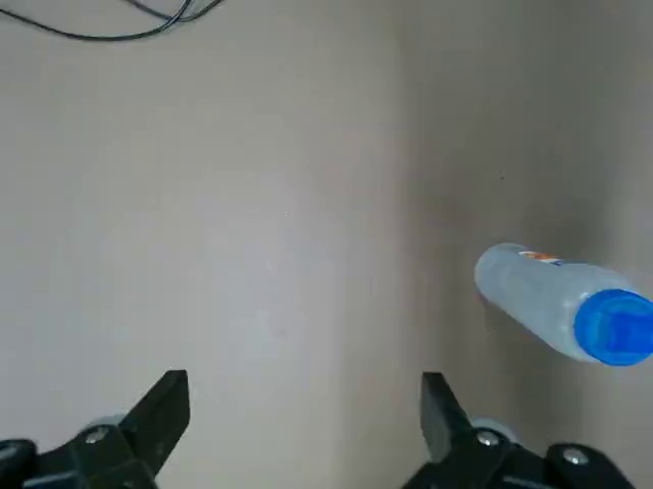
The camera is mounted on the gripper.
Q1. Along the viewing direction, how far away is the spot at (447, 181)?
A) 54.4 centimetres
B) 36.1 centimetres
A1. A) 54.4 centimetres

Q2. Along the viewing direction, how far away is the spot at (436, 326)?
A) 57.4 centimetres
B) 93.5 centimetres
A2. A) 57.4 centimetres

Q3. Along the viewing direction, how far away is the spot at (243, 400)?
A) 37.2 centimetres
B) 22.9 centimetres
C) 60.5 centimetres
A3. C) 60.5 centimetres

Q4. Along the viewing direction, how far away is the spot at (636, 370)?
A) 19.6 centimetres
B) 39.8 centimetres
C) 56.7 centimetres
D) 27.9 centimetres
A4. C) 56.7 centimetres

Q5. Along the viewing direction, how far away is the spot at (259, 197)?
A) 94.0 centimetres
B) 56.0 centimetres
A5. B) 56.0 centimetres

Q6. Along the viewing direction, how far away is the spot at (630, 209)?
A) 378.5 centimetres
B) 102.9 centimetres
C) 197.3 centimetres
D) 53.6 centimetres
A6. D) 53.6 centimetres

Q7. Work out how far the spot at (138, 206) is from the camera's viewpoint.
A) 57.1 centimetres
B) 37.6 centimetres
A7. A) 57.1 centimetres

